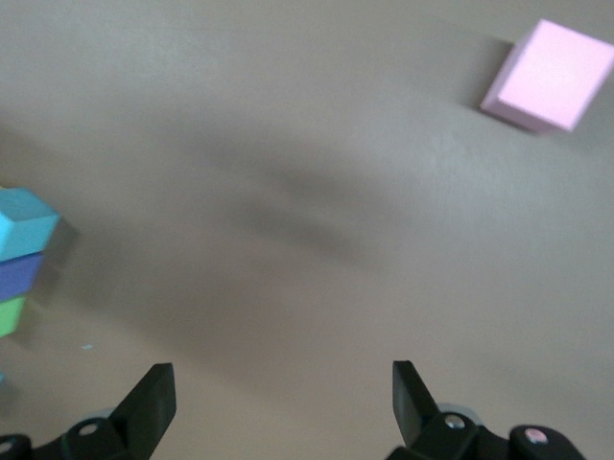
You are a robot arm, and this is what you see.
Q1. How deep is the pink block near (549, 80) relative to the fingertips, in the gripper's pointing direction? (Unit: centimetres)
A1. 12.9 centimetres along the approach axis.

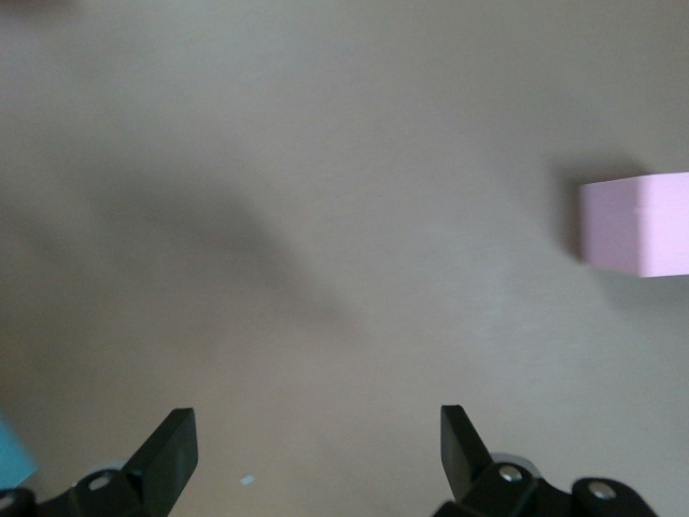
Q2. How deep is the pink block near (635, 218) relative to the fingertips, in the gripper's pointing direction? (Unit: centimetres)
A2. 8.9 centimetres along the approach axis.

